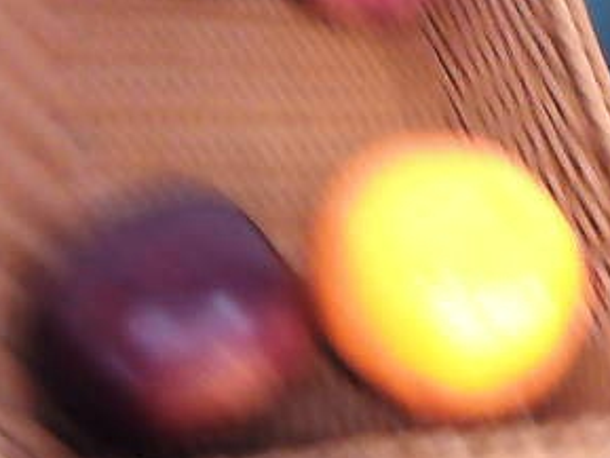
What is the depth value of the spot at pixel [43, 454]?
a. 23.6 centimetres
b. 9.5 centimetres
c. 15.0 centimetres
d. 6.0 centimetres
a
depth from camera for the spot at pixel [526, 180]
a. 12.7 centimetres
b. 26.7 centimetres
b
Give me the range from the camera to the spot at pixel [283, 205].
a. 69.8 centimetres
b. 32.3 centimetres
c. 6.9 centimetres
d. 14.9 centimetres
b
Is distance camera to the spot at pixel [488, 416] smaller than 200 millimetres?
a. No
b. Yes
a
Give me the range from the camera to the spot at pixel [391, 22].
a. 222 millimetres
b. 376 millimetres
b
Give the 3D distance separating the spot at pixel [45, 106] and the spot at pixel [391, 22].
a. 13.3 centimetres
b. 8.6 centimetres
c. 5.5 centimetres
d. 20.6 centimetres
a
